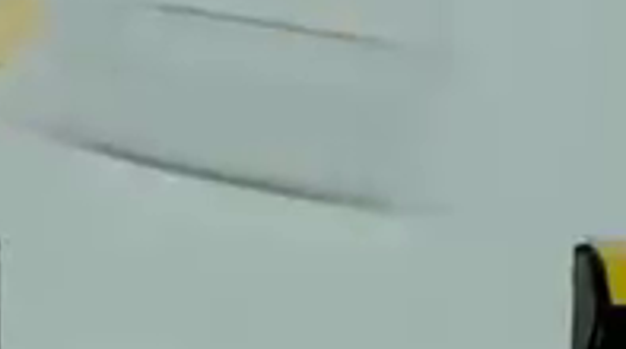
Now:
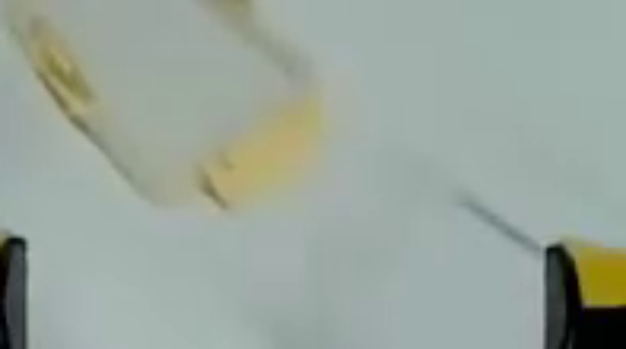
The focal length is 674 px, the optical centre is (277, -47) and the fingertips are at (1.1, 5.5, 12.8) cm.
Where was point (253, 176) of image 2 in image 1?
out of view
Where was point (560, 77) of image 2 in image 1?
out of view
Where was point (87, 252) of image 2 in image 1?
out of view
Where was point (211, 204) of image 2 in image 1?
out of view
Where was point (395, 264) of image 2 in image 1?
[128, 60]
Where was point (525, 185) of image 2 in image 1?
out of view
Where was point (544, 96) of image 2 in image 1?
out of view
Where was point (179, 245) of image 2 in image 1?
out of view
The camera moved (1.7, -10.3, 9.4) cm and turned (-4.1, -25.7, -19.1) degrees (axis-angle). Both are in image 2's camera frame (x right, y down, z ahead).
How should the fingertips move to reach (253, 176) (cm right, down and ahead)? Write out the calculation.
Same point in image 1: out of view, so can't triangulate
Depth ≈ 28.6 cm
Right of the camera ≈ -1.1 cm
Down from the camera ≈ 9.9 cm
From the fingertips = (right, down, depth) − fingertips = (-1.1, 9.9, 28.6) − (1.1, 5.5, 12.8) = (-2.2, 4.4, 15.8) cm
Between the fingers? no
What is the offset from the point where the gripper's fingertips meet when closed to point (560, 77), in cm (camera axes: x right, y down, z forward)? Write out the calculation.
Same point in image 1: out of view, so can't triangulate
Depth ≈ 33.7 cm
Right of the camera ≈ 15.3 cm
Down from the camera ≈ 6.7 cm
From the fingertips = (right, down, depth) − fingertips = (15.3, 6.7, 33.7) − (1.1, 5.5, 12.8) = (14.2, 1.2, 20.9) cm
Between the fingers? no
